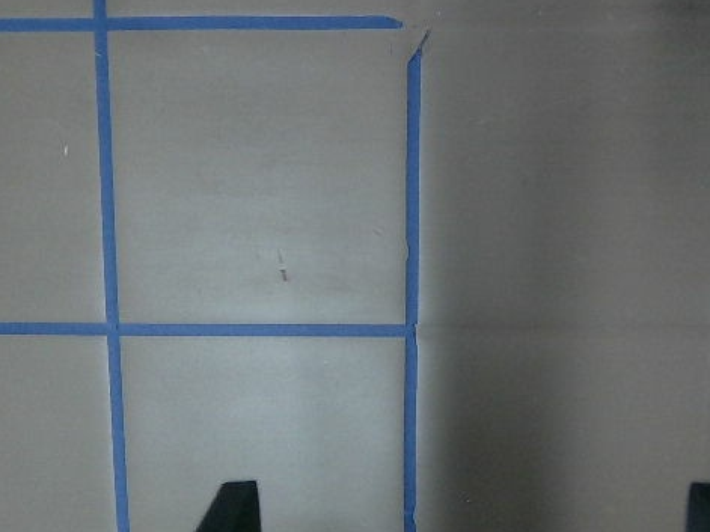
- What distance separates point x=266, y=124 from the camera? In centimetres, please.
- I'd say 55.1 centimetres.
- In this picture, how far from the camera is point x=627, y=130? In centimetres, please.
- Estimated at 52.8 centimetres.
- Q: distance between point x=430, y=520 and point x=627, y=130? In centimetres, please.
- About 35.1 centimetres, straight-line.
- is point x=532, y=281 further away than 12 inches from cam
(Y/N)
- Y
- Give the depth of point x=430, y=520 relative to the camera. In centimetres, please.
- Maybe 57.2 centimetres.
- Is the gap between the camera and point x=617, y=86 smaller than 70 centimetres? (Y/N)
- Y
